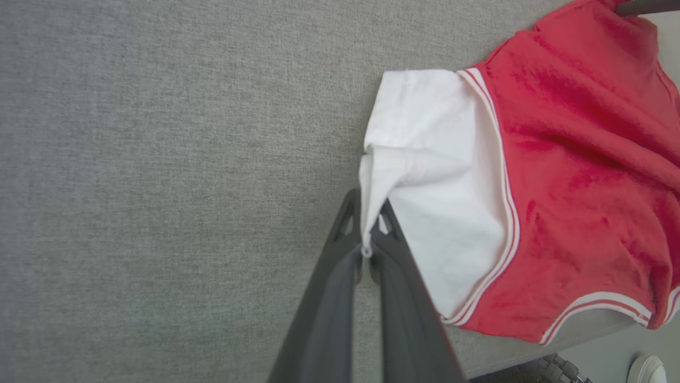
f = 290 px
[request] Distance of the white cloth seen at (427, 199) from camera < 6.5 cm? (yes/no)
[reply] no
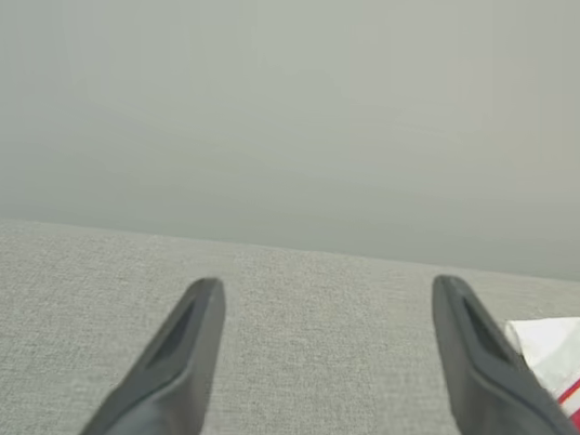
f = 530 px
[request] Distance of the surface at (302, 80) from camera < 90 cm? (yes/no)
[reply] yes
